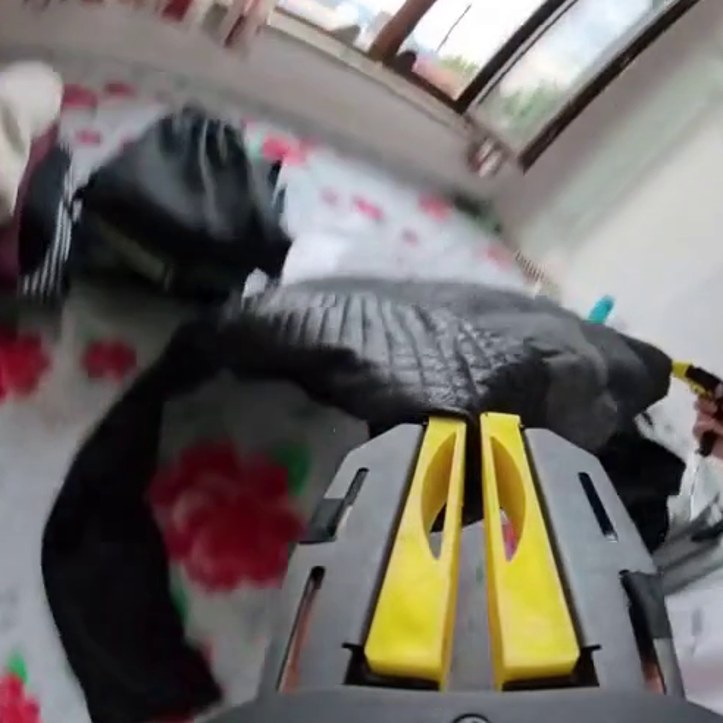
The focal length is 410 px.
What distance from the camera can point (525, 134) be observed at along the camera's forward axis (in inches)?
62.79

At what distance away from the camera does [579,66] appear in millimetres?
1525

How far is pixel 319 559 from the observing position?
7.6 centimetres

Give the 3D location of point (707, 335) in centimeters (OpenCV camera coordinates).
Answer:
(127.7, -13.9, 118.3)

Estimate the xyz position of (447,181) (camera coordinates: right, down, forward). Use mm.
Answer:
(385, -903, 1942)

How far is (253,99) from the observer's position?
1.398m

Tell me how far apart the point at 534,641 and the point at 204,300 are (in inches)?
24.69

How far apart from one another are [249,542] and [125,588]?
133mm

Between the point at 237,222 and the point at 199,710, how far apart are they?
0.497 m

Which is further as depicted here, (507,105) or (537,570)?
(507,105)

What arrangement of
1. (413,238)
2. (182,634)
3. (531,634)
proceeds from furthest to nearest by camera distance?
(413,238) → (182,634) → (531,634)

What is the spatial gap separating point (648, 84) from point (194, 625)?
2.325 m

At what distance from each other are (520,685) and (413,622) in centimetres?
2.1

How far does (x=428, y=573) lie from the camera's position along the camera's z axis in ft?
0.227

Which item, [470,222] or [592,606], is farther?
[470,222]

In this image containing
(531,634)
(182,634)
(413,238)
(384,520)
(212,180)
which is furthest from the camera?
(413,238)

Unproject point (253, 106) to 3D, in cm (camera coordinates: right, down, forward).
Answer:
(-45.2, -94.3, 141.6)

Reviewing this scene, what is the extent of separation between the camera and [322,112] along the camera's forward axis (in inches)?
59.85

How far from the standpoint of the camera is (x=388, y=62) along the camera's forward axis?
5.224ft

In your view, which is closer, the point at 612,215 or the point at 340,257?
the point at 340,257

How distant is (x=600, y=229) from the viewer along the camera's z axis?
157.9 centimetres

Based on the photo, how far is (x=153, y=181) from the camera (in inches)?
17.65

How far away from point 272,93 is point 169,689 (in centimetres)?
169.7
